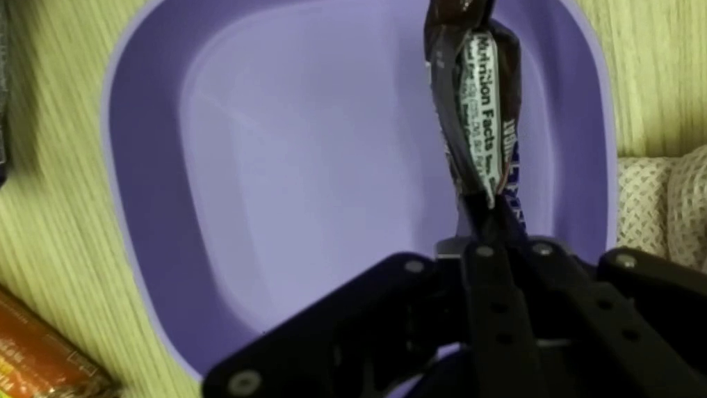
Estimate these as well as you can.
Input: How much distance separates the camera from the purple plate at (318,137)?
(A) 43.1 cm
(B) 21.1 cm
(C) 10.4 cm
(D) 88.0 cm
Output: B
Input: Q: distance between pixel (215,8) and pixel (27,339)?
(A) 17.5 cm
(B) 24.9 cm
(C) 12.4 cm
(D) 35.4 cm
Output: A
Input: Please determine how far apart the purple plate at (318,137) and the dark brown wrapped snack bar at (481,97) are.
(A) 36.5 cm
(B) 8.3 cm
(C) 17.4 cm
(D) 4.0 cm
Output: B
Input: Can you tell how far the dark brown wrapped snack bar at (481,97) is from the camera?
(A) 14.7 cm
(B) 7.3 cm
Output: A
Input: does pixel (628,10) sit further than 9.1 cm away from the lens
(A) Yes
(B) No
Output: A
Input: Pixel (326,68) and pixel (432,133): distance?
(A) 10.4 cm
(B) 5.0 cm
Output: B
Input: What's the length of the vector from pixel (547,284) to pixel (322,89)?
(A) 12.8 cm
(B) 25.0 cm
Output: A
